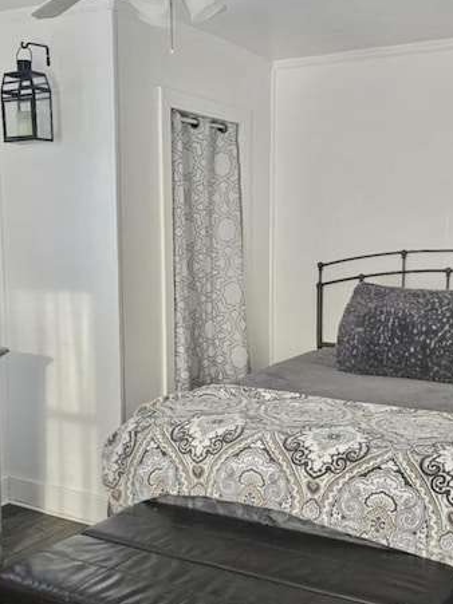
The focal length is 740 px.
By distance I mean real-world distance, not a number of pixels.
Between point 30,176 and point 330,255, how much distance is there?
1.87m

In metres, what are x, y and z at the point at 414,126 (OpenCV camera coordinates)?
(1.08, -1.00, 4.24)

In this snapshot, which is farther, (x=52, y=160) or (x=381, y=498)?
(x=52, y=160)

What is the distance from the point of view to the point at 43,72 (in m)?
3.54

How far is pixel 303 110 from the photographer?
4591mm

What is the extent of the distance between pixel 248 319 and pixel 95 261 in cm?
136

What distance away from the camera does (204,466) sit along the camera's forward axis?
99.8 inches

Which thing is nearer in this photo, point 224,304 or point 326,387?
point 326,387

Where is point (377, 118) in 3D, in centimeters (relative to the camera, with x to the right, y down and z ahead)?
(88, -107, 435)

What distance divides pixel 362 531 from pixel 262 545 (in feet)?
1.03

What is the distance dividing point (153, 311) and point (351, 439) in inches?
62.9

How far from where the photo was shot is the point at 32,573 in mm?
2115

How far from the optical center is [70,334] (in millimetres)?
3611

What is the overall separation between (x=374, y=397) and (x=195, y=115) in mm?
1835

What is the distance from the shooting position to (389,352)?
3.55m

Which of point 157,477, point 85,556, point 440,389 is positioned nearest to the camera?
point 85,556

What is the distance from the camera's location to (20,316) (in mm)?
3791

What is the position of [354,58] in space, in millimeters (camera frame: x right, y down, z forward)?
(750, -1422, 4366)

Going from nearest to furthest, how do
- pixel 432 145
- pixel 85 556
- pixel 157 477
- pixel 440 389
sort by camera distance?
1. pixel 85 556
2. pixel 157 477
3. pixel 440 389
4. pixel 432 145

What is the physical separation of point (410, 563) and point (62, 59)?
2678mm

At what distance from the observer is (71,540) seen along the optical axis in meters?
2.33

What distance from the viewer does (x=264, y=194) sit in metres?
4.67
